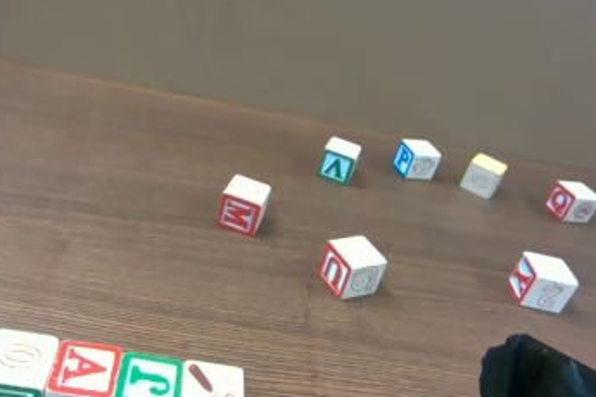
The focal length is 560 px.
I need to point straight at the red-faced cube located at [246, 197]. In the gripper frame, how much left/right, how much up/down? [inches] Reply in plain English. The in-plane displacement from the gripper axis to the red-faced cube located at [246, 197] amounts to 0.5 inches right and 5.0 inches down.
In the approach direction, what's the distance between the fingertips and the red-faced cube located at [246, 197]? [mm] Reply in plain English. Counting only the direction the gripper points, the red-faced cube located at [246, 197] is ahead of the jaw tips by 286 millimetres.
